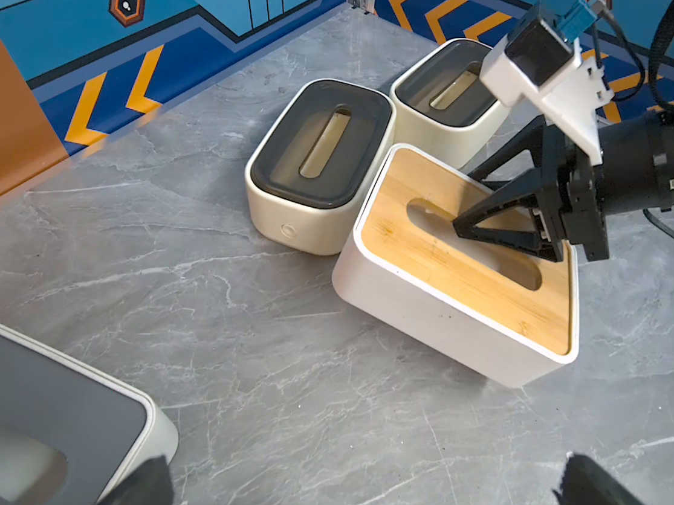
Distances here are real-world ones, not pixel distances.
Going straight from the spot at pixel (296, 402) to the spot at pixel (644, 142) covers 30.8 cm.
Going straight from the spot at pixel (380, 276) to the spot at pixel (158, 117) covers 42.3 cm.
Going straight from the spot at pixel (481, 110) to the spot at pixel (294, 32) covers 39.6 cm.
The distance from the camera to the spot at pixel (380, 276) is 27.1 cm.
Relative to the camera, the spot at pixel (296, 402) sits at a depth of 34.2 cm.
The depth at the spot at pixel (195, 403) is 34.2 cm.
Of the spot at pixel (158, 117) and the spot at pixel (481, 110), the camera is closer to the spot at pixel (481, 110).
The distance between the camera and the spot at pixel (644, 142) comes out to 24.0 cm.
